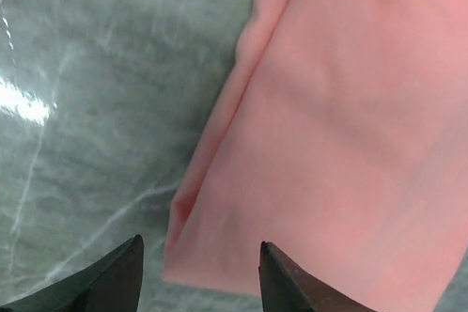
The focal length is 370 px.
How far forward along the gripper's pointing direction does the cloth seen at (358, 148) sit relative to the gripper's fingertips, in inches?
Roughly 2.5in ahead of the tips.
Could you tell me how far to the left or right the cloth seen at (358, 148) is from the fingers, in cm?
It comes to 7.9cm right.
